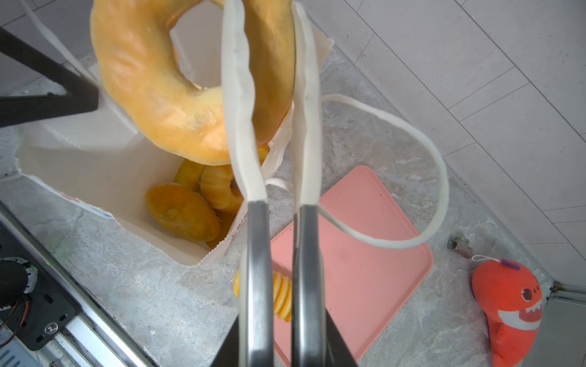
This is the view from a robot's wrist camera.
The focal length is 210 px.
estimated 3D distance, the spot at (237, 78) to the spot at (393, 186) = 0.505 m
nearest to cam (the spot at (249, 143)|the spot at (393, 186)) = The spot at (249, 143)
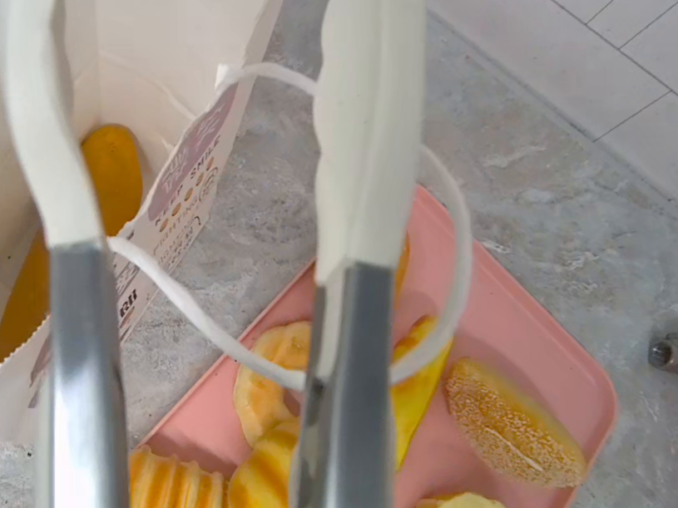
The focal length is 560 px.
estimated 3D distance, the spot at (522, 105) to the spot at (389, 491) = 0.619 m
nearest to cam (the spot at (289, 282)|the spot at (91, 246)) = The spot at (91, 246)
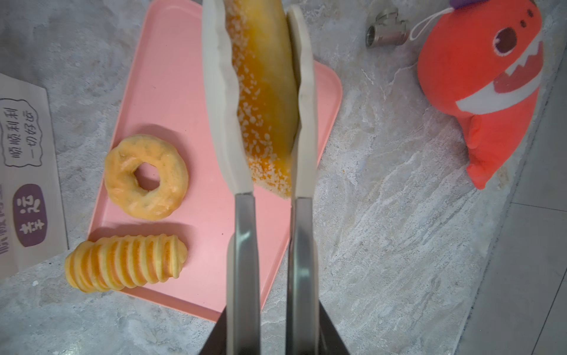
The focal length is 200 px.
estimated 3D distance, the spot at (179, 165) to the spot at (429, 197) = 0.374 m
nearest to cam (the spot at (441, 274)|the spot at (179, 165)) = The spot at (179, 165)
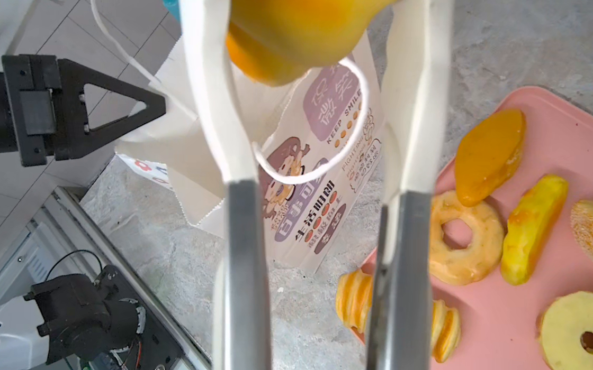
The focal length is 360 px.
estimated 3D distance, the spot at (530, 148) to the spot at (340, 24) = 0.448 m
